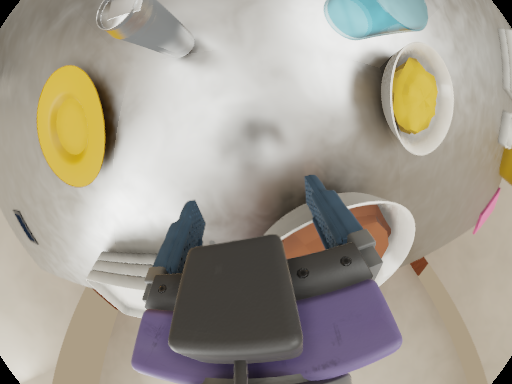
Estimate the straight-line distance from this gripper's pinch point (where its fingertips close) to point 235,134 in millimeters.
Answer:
98

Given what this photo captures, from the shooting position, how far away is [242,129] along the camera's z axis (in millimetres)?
211

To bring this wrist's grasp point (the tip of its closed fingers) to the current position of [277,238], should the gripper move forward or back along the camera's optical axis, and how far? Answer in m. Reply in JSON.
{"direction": "back", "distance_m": 0.105}

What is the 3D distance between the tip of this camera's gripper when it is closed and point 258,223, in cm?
13.6

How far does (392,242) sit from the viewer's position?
266mm

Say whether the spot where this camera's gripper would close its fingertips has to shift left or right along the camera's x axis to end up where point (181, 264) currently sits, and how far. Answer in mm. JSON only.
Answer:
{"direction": "left", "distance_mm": 44}

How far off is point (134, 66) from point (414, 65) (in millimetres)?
359

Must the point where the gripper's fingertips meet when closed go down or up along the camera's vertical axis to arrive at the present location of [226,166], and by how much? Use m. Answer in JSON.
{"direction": "up", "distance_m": 0.041}

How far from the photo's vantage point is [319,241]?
0.22 metres

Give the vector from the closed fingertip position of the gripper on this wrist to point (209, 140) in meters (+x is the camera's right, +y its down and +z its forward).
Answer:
(-0.054, -0.072, 0.057)

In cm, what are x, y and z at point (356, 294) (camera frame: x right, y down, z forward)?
(3.4, 3.4, 4.9)

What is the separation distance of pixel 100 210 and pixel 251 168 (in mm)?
297

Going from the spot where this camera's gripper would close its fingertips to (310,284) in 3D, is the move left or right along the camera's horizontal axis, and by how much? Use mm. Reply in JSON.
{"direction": "right", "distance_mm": 23}

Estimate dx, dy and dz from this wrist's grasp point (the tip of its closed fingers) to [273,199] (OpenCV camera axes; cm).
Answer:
(2.9, 0.3, 10.7)

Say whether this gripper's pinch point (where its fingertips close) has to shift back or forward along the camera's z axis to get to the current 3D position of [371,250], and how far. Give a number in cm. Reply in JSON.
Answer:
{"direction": "back", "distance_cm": 8.6}

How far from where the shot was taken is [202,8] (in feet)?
0.42

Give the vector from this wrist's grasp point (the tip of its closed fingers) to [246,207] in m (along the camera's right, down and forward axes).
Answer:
(-0.010, 0.015, 0.112)

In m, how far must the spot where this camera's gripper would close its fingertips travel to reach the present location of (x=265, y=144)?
0.10

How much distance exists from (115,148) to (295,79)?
0.26 m

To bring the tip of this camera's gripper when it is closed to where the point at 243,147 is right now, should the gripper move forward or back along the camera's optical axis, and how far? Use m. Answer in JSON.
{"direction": "forward", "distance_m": 0.065}
